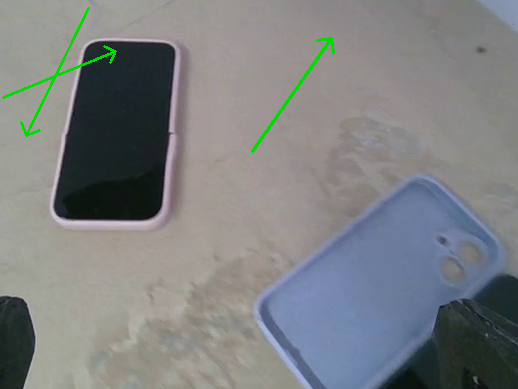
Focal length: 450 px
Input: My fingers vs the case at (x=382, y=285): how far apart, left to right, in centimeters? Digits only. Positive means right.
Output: 9.1
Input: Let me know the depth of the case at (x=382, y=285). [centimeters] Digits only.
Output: 27.1
